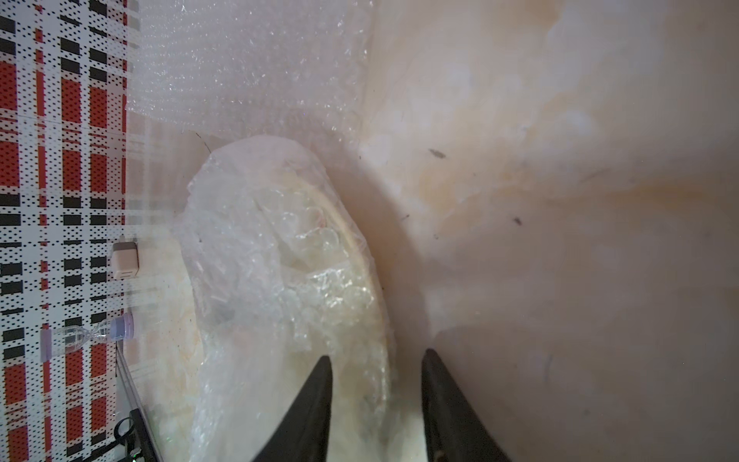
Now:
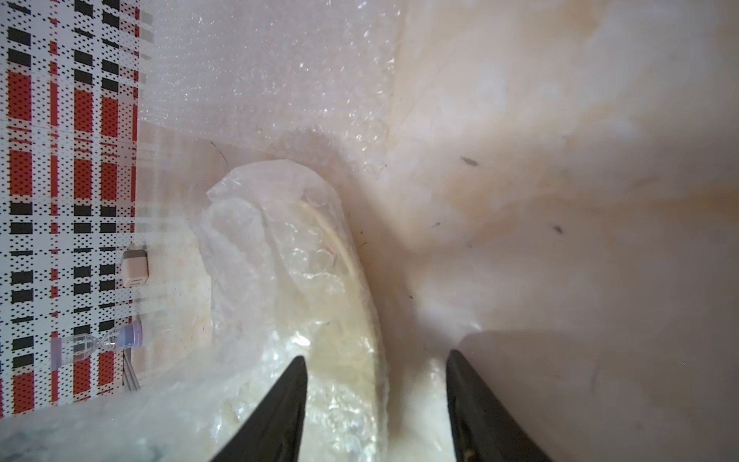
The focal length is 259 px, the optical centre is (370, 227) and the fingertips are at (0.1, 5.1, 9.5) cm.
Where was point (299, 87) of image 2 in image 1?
[278, 78]
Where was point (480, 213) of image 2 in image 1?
[446, 205]
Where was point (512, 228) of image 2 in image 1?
[476, 220]
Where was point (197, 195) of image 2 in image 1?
[183, 187]
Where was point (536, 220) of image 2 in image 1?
[498, 212]
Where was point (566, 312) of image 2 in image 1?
[524, 303]
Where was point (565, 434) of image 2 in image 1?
[521, 421]
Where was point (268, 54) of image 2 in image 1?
[248, 44]
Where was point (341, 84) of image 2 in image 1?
[317, 75]
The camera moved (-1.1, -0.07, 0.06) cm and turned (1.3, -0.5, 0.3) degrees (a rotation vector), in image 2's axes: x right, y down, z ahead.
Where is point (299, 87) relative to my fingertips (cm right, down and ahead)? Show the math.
Same point in image 1: (278, 78)
Lens distortion: small
Corrected for the turn = (278, 78) rotated by (-1.3, 0.5, -0.3) degrees = (281, 87)
Shift in x = 281 - 299 = -18 px
Pixels from centre = 281 - 370 = -89 px
Depth = (focal length × move right - pixels from centre × move ahead) / shift = (259 × (-1.1) - (-89) × 0.06) / (-18) = (-284.9 - (-5.34)) / (-18) = -279.56 / (-18) = 15.5 cm
Right of the camera ≈ -4.3 cm
Down from the camera ≈ -7.8 cm
Offset = (right, down, depth) - fingertips = (-4.3, -7.8, 15.5) - (0.1, 5.1, 9.5) = (-4.4, -12.9, 6.0) cm
Between the fingers? no
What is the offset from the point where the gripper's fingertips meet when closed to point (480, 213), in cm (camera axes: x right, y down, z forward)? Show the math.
Same point in image 1: (446, 205)
Lens distortion: small
Corrected for the turn = (446, 205) rotated by (-1.3, 0.5, -0.3) degrees = (448, 210)
Shift in x = 448 - 480 = -32 px
Pixels from centre = 448 - 370 = 78 px
Depth = (focal length × move right - pixels from centre × move ahead) / shift = (259 × (-1.1) - 78 × 0.06) / (-32) = (-284.9 - 4.68) / (-32) = -289.58 / (-32) = 9.0 cm
Right of the camera = (x - centre x) × depth / focal length = (480 - 370) × 9.0 / 259 = 3.8 cm
Down from the camera = (y - centre y) × depth / focal length = (213 - 227) × 9.0 / 259 = -0.5 cm
Offset = (right, down, depth) - fingertips = (3.8, -0.5, 9.0) - (0.1, 5.1, 9.5) = (3.7, -5.6, -0.5) cm
Between the fingers? no
